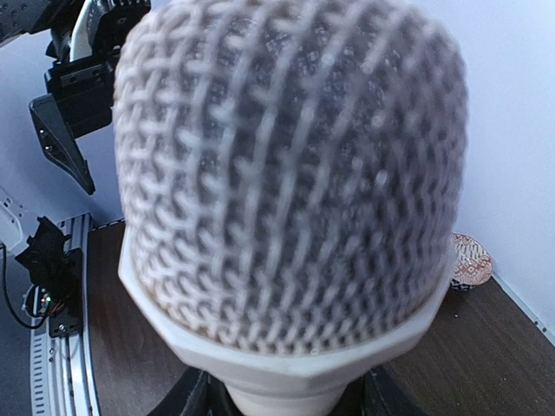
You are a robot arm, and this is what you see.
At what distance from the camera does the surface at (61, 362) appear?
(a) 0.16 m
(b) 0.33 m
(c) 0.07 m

b

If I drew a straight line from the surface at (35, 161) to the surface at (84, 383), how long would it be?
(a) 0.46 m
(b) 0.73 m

a

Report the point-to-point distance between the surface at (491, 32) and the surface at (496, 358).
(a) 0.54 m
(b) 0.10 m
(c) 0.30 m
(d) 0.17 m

a

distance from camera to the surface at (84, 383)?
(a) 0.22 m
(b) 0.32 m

b

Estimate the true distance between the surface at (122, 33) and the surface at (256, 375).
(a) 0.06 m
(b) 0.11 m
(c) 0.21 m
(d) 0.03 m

c

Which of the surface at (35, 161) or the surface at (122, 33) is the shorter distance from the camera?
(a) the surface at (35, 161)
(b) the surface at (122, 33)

b

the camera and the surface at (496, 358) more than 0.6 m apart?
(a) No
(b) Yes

a

